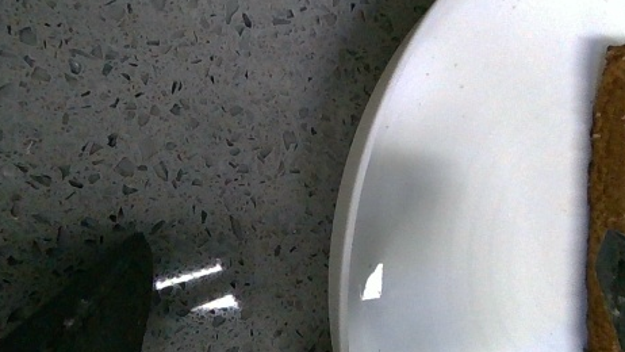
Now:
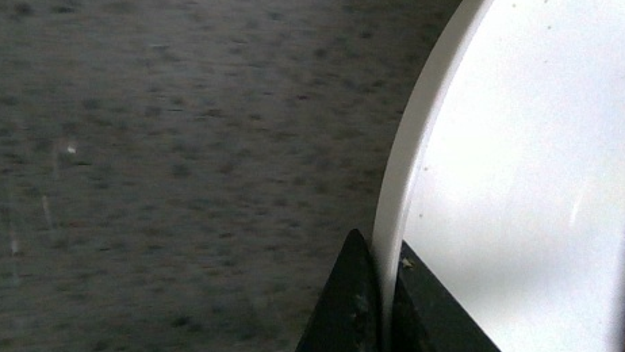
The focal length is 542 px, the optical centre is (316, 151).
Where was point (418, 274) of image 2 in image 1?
on the gripper
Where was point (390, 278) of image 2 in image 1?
on the gripper
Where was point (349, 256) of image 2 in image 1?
on the gripper
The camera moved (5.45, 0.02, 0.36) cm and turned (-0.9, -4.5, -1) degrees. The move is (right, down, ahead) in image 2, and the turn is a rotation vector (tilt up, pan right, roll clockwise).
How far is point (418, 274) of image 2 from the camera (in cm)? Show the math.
Match in image 1: it moves with the camera, so can't triangulate
Depth ≈ 8.5 cm
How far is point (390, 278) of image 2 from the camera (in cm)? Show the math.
Match in image 1: it moves with the camera, so can't triangulate
Depth ≈ 8.3 cm
